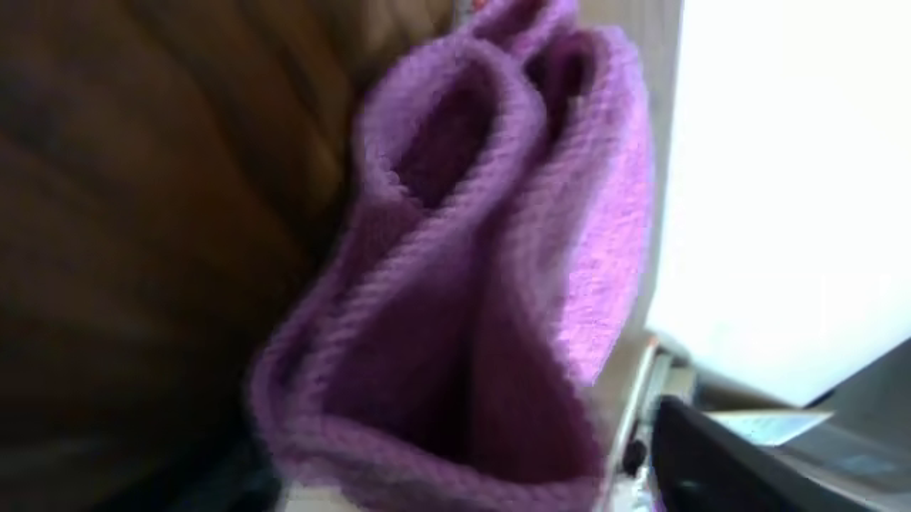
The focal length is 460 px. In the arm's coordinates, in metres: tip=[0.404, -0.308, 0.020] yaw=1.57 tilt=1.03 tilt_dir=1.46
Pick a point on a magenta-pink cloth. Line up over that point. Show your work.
Magenta-pink cloth: pixel (424, 363)
Going straight down, the gripper lands at: (454, 420)
Gap right in the image ≈ -0.006 m
Gap up in the image ≈ 0.020 m
Image right, in the arm's axes = (cos(yaw), sin(yaw)) = (cos(1.57), sin(1.57)) = (0.001, 1.000)
Image up, in the arm's axes = (-sin(yaw), cos(yaw)) = (-1.000, 0.001)
Move = gap right × image right + gap up × image up = -0.006 × (0.001, 1.000) + 0.020 × (-1.000, 0.001) = (-0.020, -0.006) m
New position = tip + move = (0.404, -0.308) + (-0.020, -0.006) = (0.384, -0.314) m
Distance to move = √((-0.020)² + (-0.006)²) = 0.021 m
Lined up before moving (within 0.02 m)? 0.021 ≥ 0.02, so no
